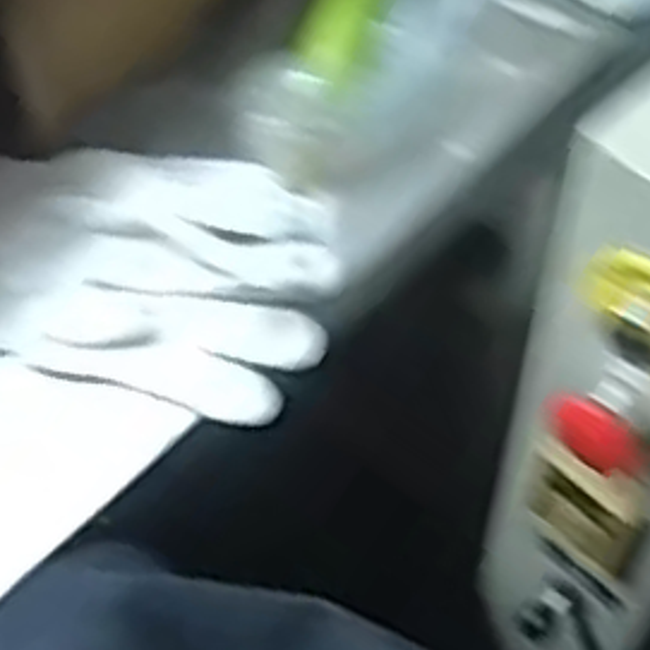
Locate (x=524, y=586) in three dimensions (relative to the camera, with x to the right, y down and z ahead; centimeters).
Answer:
(10.1, 13.2, 72.5)

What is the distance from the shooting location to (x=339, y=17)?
71.3 centimetres

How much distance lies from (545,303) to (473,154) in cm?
15.8

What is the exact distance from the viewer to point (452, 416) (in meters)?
0.751

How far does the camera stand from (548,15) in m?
0.736

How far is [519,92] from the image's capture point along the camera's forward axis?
2.382 feet

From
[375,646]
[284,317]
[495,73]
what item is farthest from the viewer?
[495,73]

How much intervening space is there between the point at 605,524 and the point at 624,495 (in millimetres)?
27

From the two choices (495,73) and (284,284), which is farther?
(495,73)

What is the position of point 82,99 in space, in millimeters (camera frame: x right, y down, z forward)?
(-119, -111, 696)

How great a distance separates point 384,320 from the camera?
2.351 ft

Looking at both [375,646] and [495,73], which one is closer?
[375,646]

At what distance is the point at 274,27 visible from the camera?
757mm

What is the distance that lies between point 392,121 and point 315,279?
3.66 inches

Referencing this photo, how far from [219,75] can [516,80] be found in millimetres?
154

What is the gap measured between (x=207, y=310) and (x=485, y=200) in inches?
6.17

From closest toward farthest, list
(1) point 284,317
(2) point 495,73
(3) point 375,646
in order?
(3) point 375,646 < (1) point 284,317 < (2) point 495,73

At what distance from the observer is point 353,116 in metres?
0.696

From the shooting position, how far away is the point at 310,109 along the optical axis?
27.11 inches

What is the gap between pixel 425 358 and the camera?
2.413 feet

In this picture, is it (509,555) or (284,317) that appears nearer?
(284,317)

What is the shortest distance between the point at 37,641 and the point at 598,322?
24.9 centimetres

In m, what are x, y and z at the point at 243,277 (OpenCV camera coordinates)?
(-0.038, -0.022, 0.653)
